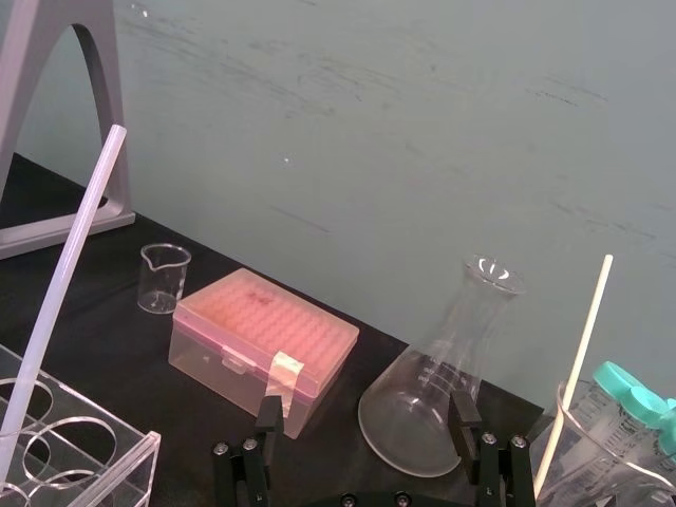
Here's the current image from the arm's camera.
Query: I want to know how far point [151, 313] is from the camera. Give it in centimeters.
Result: ~35.0 cm
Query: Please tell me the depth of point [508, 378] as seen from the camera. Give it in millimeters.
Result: ~683 mm
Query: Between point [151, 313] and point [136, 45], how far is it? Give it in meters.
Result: ~0.591 m
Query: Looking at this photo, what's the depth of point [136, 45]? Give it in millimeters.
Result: ~718 mm
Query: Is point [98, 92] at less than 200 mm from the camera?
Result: nope
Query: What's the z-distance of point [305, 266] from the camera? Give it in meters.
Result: ~0.747 m
